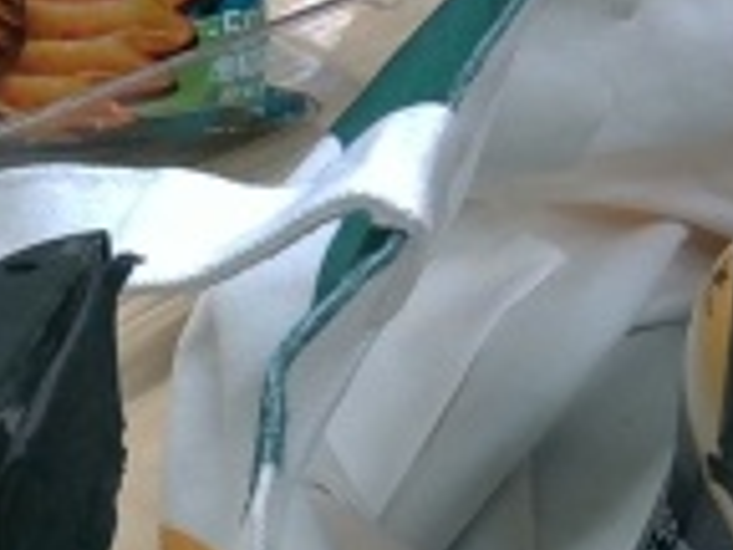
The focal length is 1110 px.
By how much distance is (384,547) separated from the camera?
0.731ft

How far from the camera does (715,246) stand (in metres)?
0.344

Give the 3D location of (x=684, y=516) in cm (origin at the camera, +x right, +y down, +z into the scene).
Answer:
(4.9, 3.7, 17.4)

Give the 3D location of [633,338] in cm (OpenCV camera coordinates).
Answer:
(7.8, 1.8, 32.5)

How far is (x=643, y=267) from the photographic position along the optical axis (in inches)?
13.25

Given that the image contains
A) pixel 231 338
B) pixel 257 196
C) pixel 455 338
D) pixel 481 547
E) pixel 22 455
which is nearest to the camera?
pixel 22 455

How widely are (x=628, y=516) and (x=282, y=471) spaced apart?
164 millimetres

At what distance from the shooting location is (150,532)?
0.878 ft

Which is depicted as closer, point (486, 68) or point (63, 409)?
point (63, 409)

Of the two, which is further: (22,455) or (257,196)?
(257,196)

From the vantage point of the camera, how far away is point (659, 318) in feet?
1.089

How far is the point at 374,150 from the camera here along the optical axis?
149 mm

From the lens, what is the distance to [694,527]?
6.76 inches

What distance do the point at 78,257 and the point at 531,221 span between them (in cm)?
24.8

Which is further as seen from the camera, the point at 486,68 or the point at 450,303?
the point at 450,303

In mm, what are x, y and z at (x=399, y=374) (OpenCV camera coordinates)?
(9, 26, 296)

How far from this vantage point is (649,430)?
0.998 ft

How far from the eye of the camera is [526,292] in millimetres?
322

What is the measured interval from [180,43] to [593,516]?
0.185 metres

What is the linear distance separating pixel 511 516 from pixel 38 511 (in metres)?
0.209

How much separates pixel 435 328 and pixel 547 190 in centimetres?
5.2

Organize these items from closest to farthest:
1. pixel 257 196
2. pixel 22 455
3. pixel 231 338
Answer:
pixel 22 455 < pixel 257 196 < pixel 231 338

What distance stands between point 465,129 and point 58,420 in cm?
10.6
